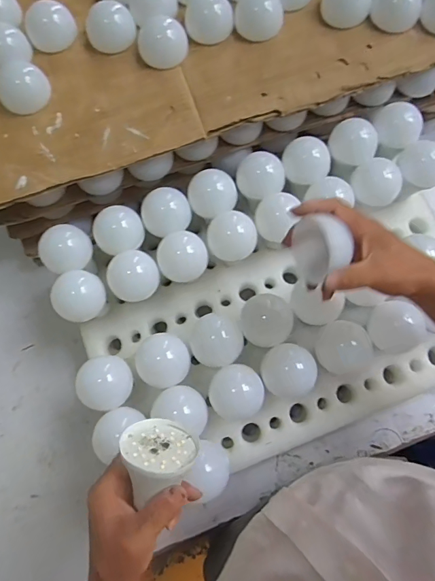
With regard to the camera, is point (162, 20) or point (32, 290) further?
point (32, 290)

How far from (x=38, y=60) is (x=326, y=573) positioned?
2.191 ft

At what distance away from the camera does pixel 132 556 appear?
325mm

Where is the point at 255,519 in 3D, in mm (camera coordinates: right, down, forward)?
(40, 236, 435)

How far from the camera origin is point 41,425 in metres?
0.628

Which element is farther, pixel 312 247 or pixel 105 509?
pixel 312 247

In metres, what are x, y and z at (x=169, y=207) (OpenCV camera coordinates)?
(-0.063, -0.110, 0.556)

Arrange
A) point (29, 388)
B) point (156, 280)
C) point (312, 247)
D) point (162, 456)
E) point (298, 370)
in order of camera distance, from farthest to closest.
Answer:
point (29, 388)
point (156, 280)
point (298, 370)
point (312, 247)
point (162, 456)

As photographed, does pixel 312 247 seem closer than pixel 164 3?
Yes

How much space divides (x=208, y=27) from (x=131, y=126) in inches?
6.84

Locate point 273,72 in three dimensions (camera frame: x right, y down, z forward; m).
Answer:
(0.076, -0.293, 0.566)

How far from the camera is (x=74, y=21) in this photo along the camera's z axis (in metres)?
0.574

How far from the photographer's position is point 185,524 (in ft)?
1.933

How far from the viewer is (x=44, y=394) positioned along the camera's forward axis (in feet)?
2.090

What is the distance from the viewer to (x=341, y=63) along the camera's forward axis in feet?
1.857

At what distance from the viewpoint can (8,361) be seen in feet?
2.152

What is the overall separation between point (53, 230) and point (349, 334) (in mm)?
396

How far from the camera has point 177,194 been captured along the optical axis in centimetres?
56.7

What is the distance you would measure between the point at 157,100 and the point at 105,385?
1.225 ft

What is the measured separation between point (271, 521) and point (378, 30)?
0.634 m

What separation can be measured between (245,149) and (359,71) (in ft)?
0.588

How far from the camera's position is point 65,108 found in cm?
55.4

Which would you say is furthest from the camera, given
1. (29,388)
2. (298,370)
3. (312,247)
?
(29,388)
